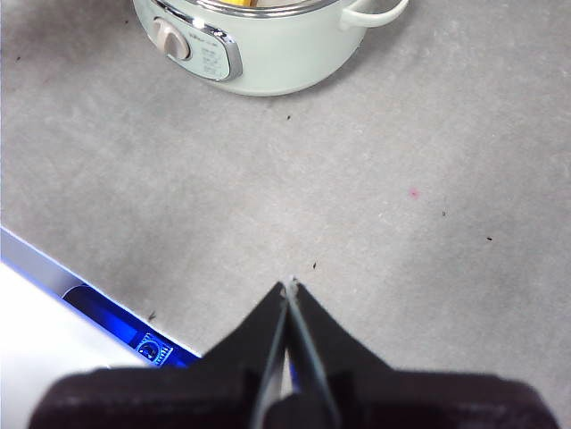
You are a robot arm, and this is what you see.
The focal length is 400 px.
Which sits in front relative to the camera, the spot at (43, 96) or the spot at (326, 390)?
The spot at (326, 390)
Am I right that the spot at (343, 60) is closer to the camera than the spot at (16, 407), or not? Return a boolean.
False
What depth does the camera see the spot at (446, 296) at? Roughly is fine. Don't use digits.
Forty-one centimetres
Compare the depth of the spot at (12, 193) and the spot at (533, 18). Which is farther?
The spot at (533, 18)
Estimate, in the real 3D scene, the distance from the spot at (533, 18) to the spot at (16, 407). Roughly is fine. Don't use digits.
Seventy centimetres
Distance of the spot at (12, 193) relative to the spot at (326, 390)? Roughly is fine. Don't use digits.
Forty-four centimetres
Measure the straight-line distance from the spot at (446, 296) to the spot at (343, 60). Roughly is fine. Don't use digits.
Twenty-seven centimetres
